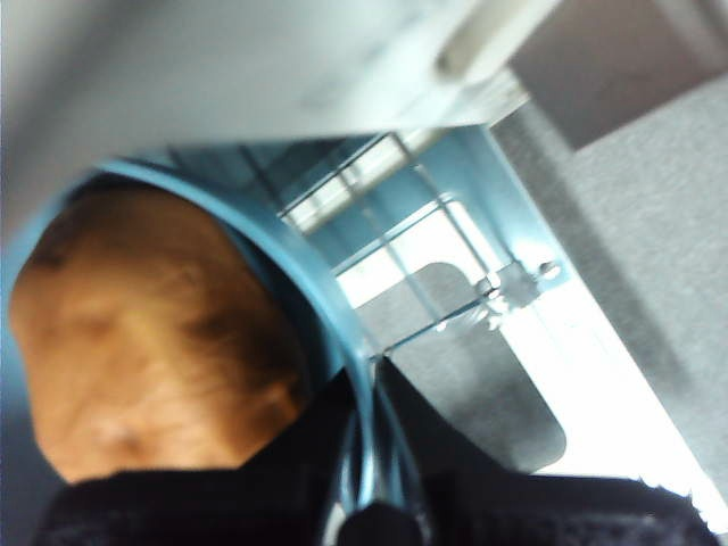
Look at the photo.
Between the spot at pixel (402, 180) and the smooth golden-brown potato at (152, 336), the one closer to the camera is the smooth golden-brown potato at (152, 336).
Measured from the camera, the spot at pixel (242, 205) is eleven centimetres away.
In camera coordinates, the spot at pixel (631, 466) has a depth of nineteen centimetres.
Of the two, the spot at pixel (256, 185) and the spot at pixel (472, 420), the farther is the spot at pixel (472, 420).
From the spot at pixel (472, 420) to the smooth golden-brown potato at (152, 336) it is nineteen centimetres.
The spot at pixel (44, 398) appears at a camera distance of eleven centimetres.
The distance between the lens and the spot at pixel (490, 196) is nineteen centimetres.
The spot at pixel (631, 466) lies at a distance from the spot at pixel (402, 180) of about fourteen centimetres.
